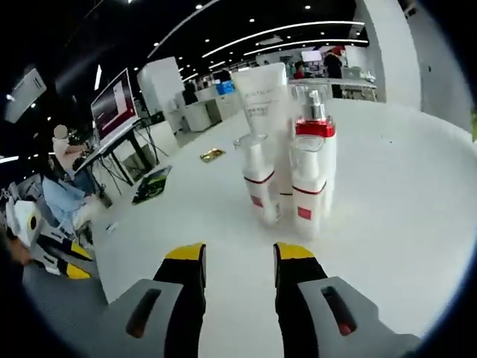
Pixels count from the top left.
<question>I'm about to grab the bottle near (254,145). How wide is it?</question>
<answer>Just about 1.2in.</answer>
